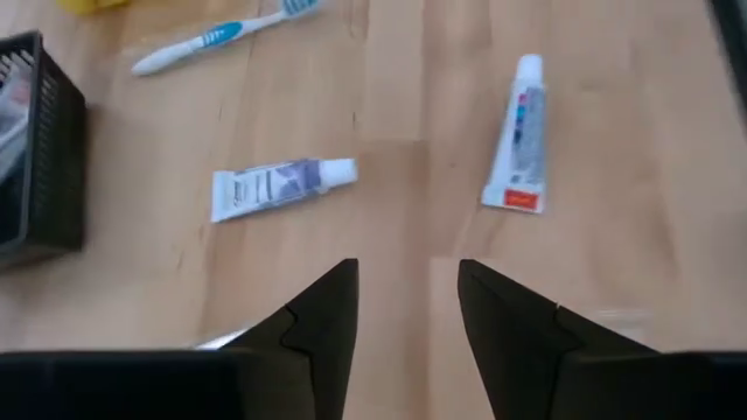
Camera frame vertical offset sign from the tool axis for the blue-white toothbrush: Up.
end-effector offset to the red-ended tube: Right 0.076 metres, up 0.020 metres and forward 0.133 metres.
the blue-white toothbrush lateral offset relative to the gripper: Left 0.134 metres.
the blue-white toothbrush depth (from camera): 0.289 metres.
